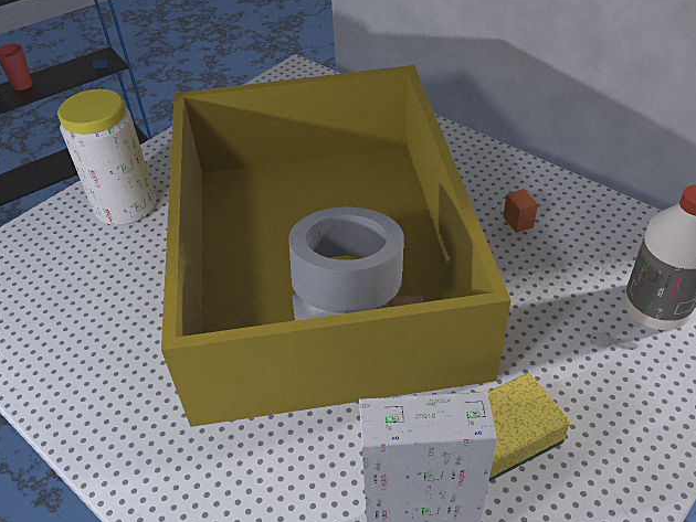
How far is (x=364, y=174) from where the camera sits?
3.051 ft

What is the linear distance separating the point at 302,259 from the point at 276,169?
0.34 metres

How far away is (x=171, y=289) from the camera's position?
0.64 m

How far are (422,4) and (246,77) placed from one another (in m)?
1.68

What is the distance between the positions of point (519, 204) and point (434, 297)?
15.6cm

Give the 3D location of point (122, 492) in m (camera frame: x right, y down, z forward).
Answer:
(-0.201, 0.207, 0.635)

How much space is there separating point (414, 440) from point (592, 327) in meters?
0.35

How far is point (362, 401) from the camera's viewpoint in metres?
0.48

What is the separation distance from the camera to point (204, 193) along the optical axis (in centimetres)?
91.8

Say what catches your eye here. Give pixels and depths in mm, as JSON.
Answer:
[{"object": "block", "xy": [520, 210], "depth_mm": 820}, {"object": "key", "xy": [607, 340], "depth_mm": 724}, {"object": "box", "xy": [426, 458], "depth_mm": 475}, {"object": "jar", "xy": [107, 156], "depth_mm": 808}]

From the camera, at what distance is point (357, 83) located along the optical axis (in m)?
0.89

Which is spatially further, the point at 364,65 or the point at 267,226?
the point at 364,65

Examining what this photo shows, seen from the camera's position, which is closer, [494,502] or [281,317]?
[494,502]

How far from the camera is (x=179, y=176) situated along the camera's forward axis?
757 millimetres

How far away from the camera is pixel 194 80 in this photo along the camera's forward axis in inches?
104.30

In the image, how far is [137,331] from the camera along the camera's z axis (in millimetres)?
765

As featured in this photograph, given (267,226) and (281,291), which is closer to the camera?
(281,291)

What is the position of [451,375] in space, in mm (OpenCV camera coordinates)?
(99, 110, 682)
